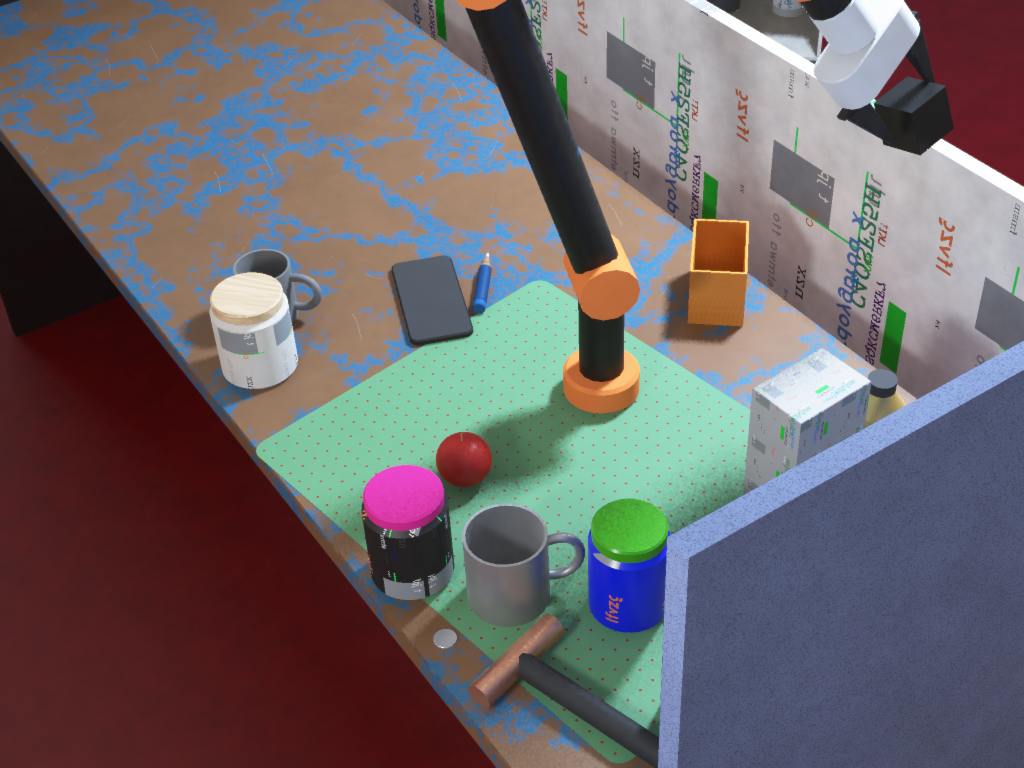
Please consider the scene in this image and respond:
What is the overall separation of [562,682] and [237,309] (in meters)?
0.587

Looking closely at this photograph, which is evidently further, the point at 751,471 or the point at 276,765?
the point at 276,765

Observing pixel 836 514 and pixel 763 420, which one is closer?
pixel 836 514

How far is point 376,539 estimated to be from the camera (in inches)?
57.73

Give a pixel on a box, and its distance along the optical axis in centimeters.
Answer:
(802, 415), 147.3 centimeters

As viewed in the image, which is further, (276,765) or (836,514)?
(276,765)

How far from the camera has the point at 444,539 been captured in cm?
148.6

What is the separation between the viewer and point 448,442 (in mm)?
1611

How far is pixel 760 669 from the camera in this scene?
100.5 cm

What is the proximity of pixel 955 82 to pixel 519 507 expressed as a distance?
2.328 m

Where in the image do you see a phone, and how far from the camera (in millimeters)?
[431, 300], 1866 millimeters

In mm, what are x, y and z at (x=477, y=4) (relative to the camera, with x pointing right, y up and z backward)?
(-31, 338, -1353)

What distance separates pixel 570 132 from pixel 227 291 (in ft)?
1.540

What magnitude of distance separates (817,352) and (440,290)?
0.530 meters

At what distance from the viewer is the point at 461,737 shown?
2163mm

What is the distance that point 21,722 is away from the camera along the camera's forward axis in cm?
221.3

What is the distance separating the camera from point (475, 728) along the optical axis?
1.407 meters

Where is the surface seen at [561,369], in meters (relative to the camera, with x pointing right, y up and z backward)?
(0.058, 0.017, -1.772)

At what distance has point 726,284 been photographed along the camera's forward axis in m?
1.780
